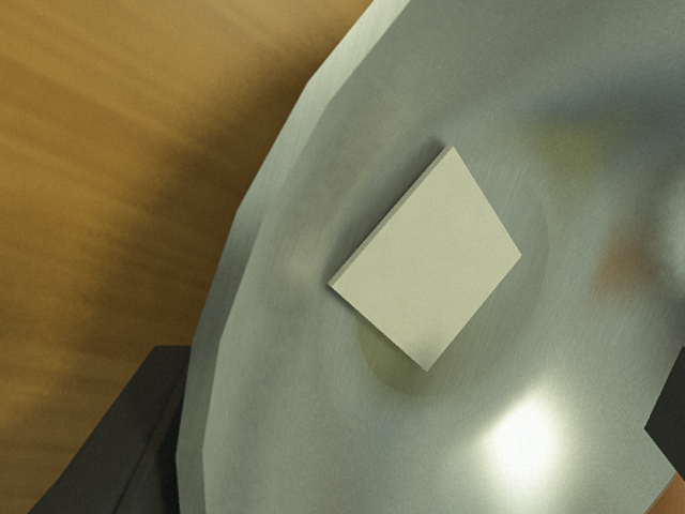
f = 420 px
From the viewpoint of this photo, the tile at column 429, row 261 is 112 millimeters away.
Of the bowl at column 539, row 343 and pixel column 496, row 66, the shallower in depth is pixel column 496, row 66.
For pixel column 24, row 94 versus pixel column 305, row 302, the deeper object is pixel column 305, row 302.
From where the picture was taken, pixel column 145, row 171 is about 81 millimeters away.
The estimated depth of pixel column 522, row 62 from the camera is 96 millimeters.
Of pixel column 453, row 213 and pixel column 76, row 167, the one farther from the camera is pixel column 453, row 213.
